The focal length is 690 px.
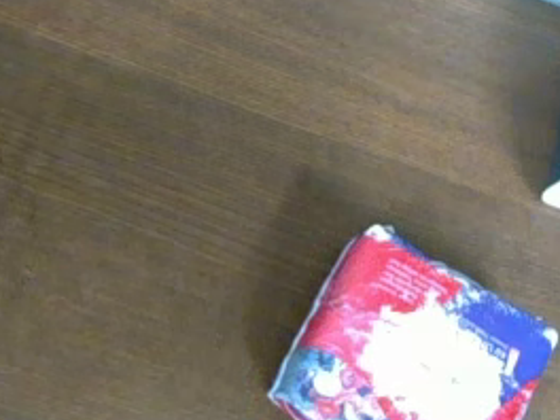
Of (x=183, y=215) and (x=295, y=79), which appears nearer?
(x=183, y=215)

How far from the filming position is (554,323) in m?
0.496

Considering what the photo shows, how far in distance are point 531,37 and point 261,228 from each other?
0.242 meters

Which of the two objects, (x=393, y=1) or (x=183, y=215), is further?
(x=393, y=1)

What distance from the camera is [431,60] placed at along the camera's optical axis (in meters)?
0.512

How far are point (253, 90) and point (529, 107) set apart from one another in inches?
7.75

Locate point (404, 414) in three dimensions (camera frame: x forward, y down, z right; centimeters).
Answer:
(39.8, 11.7, 7.0)

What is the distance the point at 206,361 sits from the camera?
0.434m

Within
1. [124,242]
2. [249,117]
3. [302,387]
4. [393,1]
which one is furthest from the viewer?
[393,1]

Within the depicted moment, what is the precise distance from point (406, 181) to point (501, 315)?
114 mm

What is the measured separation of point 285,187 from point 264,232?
34 mm

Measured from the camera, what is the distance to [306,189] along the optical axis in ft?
1.550

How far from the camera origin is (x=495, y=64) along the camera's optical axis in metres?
0.522

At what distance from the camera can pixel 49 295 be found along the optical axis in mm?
419

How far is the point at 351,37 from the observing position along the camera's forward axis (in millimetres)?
501

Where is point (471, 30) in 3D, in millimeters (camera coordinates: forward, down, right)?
(523, -125, 132)

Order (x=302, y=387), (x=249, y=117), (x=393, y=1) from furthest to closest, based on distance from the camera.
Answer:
(x=393, y=1) → (x=249, y=117) → (x=302, y=387)

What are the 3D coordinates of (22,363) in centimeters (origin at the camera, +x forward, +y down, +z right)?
(40.7, 9.6, -16.1)

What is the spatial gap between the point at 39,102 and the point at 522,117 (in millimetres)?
334

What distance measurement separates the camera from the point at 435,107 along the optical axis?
1.659 ft

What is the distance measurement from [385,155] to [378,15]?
100 millimetres

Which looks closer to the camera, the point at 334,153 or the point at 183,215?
the point at 183,215

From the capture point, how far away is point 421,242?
48.4cm
